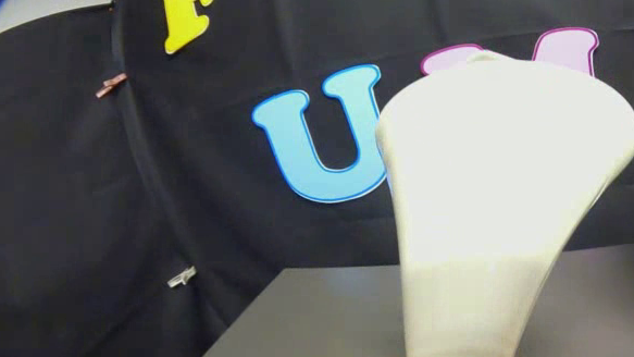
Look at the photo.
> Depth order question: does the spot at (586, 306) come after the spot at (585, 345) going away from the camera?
Yes
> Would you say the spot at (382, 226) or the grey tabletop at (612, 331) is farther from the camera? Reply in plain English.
The spot at (382, 226) is the farther one.
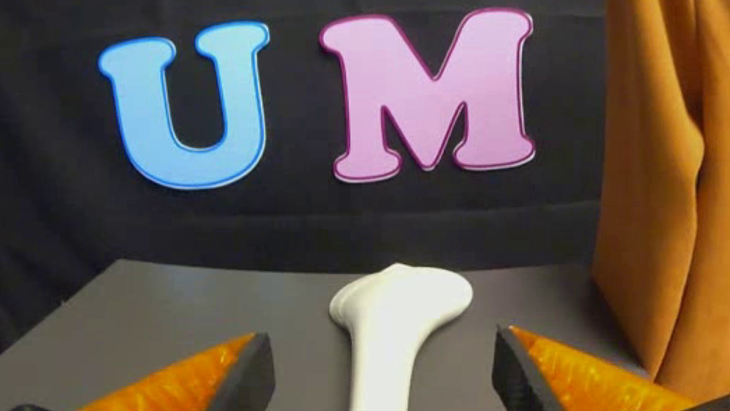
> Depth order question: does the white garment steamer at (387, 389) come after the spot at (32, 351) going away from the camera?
No
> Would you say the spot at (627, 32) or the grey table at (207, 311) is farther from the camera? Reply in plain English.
The grey table at (207, 311) is the farther one.
